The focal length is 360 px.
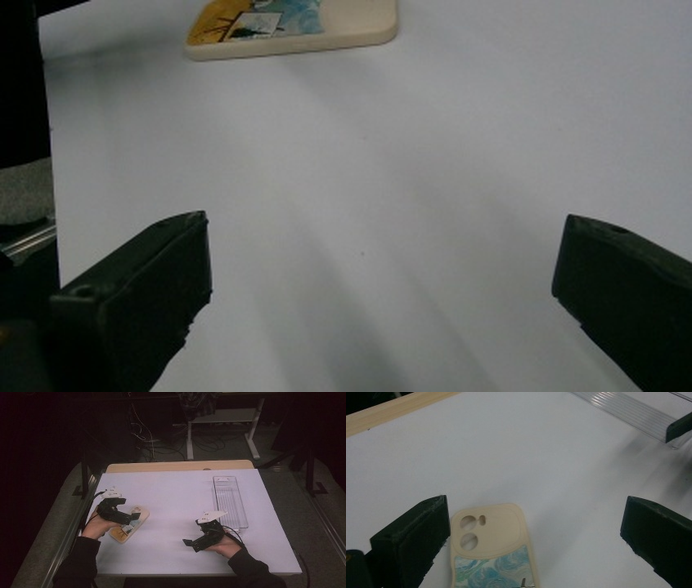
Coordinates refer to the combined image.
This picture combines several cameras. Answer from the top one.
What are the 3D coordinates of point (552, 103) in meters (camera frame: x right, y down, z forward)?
(0.116, -0.052, 0.198)

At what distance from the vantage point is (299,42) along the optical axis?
0.262m

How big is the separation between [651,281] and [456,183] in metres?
0.116

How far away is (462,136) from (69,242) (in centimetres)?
22.3

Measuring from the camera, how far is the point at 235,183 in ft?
0.654

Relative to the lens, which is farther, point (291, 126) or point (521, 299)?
point (291, 126)

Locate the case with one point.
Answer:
(294, 28)

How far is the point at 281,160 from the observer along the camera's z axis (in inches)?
8.05

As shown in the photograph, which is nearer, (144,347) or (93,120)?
(144,347)

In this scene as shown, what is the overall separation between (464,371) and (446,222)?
0.063 meters

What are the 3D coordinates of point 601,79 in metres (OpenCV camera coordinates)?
(0.148, -0.068, 0.204)

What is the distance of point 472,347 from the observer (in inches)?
5.19

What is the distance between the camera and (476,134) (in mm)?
193

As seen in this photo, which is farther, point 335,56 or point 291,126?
point 335,56

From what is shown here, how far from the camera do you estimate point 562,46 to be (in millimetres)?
227

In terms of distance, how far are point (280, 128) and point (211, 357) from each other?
0.133 metres

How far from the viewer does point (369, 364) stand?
134 mm

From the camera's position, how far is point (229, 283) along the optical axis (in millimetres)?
163
